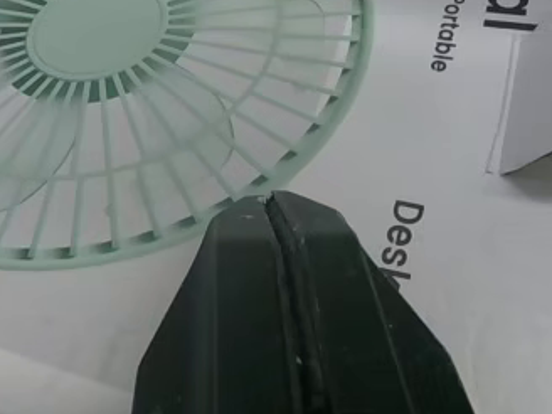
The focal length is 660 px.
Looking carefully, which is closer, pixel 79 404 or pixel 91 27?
pixel 79 404

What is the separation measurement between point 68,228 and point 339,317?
0.205ft

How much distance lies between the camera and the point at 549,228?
0.106 metres

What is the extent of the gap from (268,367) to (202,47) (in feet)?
0.280

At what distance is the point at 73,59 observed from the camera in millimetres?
135

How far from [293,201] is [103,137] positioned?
43mm

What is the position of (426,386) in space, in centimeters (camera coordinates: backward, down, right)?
(-6.4, 1.7, 1.4)

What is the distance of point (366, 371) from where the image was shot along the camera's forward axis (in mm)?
64

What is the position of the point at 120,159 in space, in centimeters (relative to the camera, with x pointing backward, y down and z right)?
(-12.1, -0.9, -2.9)

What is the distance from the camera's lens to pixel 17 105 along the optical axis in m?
0.131

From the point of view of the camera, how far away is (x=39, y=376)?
101mm

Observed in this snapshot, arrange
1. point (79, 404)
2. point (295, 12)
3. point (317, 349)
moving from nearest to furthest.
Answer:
point (317, 349)
point (79, 404)
point (295, 12)

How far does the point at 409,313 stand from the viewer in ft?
0.240

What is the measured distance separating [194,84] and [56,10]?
0.135ft

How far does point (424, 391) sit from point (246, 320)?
0.060 ft

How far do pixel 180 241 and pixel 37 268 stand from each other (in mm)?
24

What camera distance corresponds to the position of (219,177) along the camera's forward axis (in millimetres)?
117

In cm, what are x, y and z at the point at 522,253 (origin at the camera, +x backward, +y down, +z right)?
(-10.3, 0.7, 3.7)

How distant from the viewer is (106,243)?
0.112m

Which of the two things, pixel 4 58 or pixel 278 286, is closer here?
pixel 278 286

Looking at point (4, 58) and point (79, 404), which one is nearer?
point (79, 404)

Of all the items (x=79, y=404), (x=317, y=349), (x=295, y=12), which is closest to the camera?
(x=317, y=349)

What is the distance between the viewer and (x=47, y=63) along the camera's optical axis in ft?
0.445
